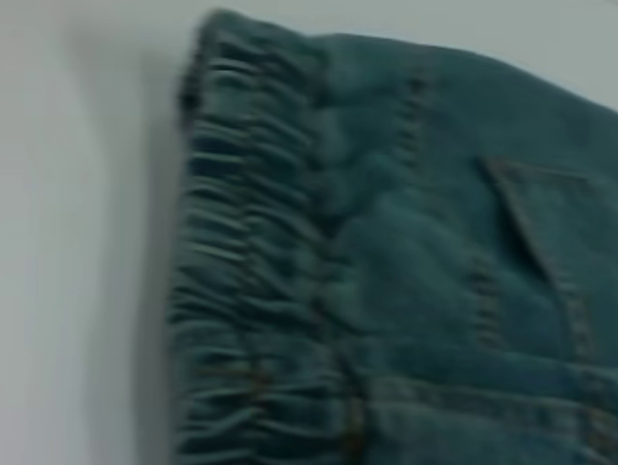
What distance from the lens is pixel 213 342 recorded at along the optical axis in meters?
0.278

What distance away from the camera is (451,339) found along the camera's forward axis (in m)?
0.318

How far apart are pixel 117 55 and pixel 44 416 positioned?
134mm

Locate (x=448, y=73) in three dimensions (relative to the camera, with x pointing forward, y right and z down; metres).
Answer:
(0.395, 0.050, -0.058)

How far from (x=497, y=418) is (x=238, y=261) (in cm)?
8.2

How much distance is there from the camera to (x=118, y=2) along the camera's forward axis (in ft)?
1.165

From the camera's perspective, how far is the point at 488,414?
0.288 meters

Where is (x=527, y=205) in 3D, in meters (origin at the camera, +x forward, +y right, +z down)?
(0.396, 0.079, -0.010)

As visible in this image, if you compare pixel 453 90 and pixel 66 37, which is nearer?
pixel 66 37

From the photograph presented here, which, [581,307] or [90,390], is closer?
[90,390]

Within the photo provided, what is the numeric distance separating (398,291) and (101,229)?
90 millimetres

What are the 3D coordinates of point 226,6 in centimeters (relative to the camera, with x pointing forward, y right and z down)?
(38.8, -3.0, -8.1)

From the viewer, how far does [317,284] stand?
0.309 m

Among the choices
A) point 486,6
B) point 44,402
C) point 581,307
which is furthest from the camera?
point 486,6

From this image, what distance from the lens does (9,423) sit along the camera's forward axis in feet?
0.802

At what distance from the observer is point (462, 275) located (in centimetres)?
33.7

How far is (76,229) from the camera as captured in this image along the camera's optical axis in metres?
0.289

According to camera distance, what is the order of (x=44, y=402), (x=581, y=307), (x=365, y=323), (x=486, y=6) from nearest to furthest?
(x=44, y=402), (x=365, y=323), (x=581, y=307), (x=486, y=6)

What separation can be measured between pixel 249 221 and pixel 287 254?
1.5cm

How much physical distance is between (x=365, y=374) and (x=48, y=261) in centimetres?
8.9

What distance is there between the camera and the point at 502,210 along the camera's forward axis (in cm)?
38.7

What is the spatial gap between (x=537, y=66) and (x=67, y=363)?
0.986ft

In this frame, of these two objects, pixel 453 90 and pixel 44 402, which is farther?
pixel 453 90
